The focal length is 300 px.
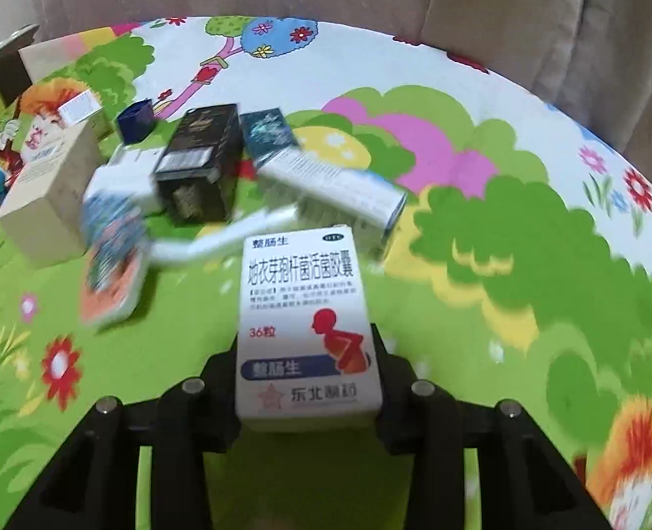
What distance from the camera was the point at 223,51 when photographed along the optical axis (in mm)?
269

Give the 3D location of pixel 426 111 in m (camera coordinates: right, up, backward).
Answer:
(0.080, 0.119, -0.207)

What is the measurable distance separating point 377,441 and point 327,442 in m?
0.020

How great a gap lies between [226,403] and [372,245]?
97 mm

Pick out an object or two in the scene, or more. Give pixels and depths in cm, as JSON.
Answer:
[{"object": "white medicine box", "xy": [305, 323], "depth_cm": 9.0}]

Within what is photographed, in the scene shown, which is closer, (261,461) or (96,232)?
(261,461)

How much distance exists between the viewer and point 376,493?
3.53 inches

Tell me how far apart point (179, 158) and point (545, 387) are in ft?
0.731

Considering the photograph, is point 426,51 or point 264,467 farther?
point 426,51

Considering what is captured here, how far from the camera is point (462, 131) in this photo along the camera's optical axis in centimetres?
19.6

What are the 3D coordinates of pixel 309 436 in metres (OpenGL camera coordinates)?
(-0.005, -0.066, -0.103)

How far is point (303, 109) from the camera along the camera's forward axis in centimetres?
23.4

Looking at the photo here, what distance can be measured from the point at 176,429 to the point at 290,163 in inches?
4.98

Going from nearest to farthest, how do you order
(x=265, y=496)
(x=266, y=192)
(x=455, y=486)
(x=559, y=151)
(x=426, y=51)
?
(x=455, y=486) → (x=265, y=496) → (x=266, y=192) → (x=559, y=151) → (x=426, y=51)

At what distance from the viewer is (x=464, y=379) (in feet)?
0.385

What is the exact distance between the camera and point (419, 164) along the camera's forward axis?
0.630 feet

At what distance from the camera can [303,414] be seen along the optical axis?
7.5 centimetres

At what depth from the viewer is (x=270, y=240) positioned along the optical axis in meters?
0.108
